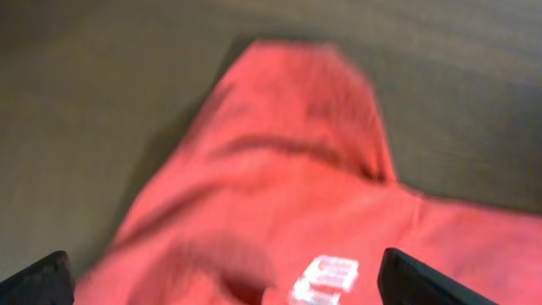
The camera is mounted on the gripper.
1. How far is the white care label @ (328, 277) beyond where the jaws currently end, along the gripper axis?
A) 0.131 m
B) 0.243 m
A
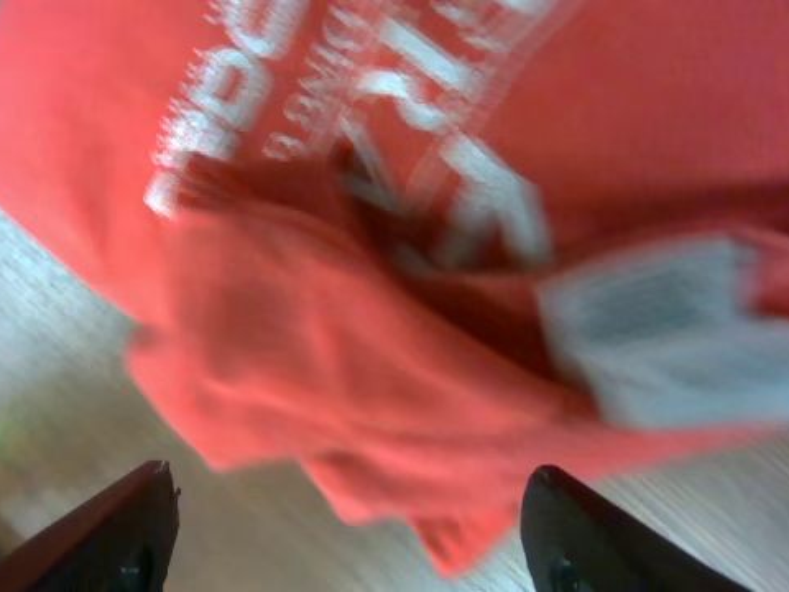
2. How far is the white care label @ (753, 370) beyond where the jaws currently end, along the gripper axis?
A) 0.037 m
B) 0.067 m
A
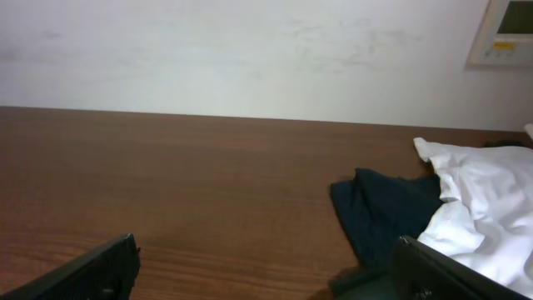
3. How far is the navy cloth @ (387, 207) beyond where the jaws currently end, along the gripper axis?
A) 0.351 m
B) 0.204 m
B
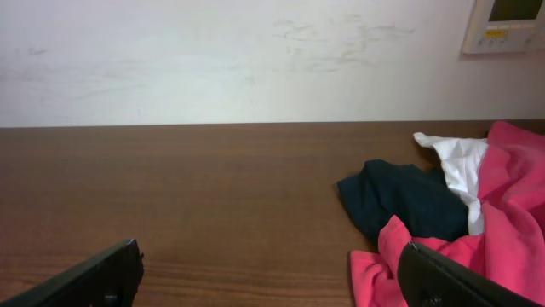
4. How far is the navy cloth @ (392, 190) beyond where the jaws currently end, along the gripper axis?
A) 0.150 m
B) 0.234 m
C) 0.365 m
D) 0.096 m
B
